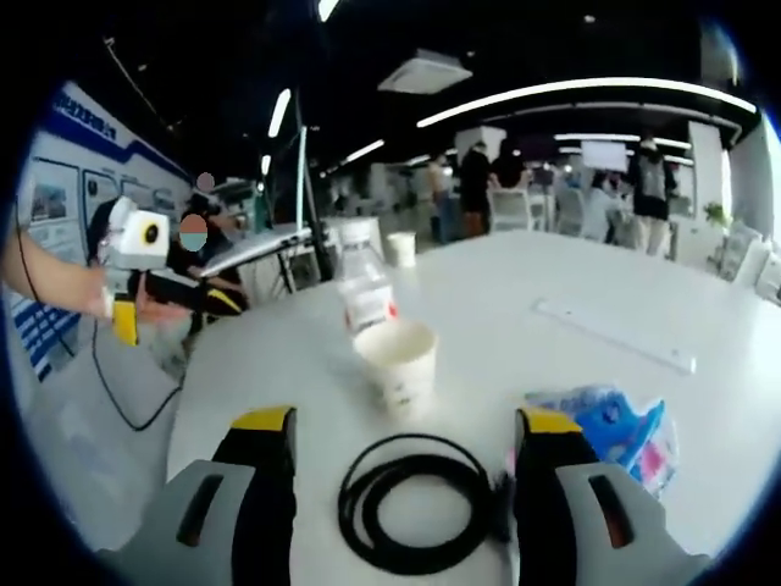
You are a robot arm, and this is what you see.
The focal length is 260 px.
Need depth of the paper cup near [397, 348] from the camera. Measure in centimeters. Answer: That's 24.6 centimeters.
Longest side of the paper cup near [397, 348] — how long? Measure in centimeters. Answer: It measures roughly 8.9 centimeters.
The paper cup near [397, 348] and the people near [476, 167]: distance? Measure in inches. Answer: I'd say 133.8 inches.
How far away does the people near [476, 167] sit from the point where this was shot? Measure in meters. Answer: Close to 2.989 meters.
